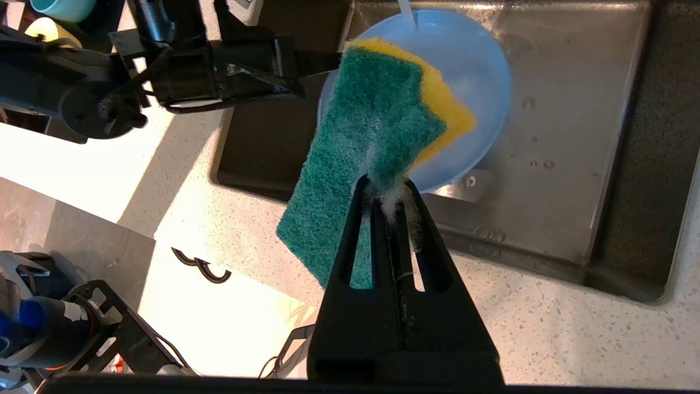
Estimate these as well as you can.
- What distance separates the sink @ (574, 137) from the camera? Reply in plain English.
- I'd estimate 472 mm.
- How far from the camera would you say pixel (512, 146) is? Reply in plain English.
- It's about 505 mm away.
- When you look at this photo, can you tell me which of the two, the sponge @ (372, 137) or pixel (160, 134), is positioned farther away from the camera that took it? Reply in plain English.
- Pixel (160, 134), by depth.
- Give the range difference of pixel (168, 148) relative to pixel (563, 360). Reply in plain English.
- I'd say 210 mm.
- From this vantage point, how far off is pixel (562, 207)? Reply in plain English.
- Approximately 472 mm.
